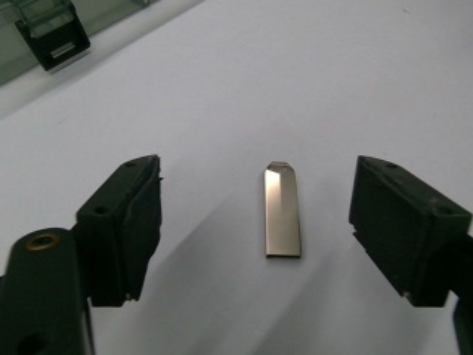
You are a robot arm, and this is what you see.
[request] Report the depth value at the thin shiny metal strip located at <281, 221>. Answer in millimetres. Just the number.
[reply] 120
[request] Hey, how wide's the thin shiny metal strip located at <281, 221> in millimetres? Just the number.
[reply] 12
